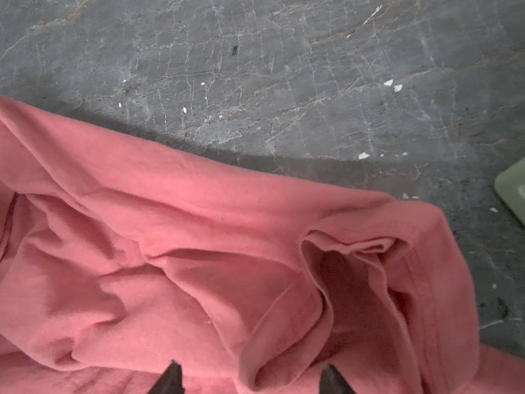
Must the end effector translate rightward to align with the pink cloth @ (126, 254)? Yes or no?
no
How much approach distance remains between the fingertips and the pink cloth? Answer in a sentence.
Ignoring sideways offset, the pink cloth is ahead of the fingertips along the tool axis by 11.3 cm.
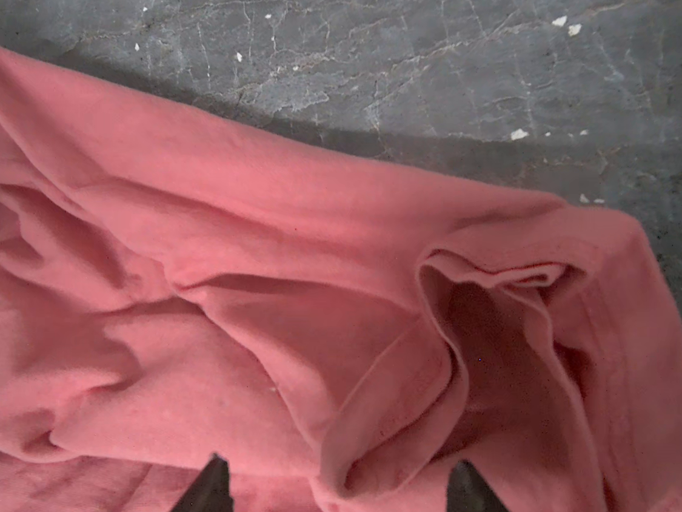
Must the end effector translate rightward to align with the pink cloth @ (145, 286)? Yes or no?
no
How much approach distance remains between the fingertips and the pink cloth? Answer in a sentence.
Ignoring sideways offset, the pink cloth is ahead of the fingertips along the tool axis by 11.3 cm.
